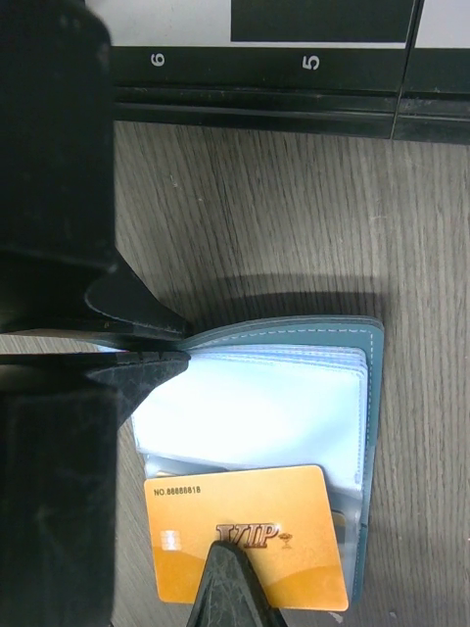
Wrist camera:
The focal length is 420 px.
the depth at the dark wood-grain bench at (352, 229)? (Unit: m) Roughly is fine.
0.12 metres
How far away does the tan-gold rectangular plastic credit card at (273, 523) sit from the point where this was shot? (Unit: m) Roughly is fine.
0.16 metres
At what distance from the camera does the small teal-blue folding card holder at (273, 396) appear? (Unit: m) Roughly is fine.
0.15 metres
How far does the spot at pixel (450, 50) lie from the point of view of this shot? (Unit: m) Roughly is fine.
0.08 metres
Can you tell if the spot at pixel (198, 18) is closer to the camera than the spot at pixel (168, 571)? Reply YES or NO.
YES
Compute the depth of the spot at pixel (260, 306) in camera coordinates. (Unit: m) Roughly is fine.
0.14 metres
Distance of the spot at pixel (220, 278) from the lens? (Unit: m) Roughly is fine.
0.14 metres
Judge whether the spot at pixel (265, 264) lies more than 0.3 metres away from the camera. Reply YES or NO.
NO
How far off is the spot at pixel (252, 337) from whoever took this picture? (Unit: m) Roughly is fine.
0.14 metres
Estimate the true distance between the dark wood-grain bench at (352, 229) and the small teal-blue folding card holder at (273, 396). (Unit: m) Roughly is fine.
0.06 metres
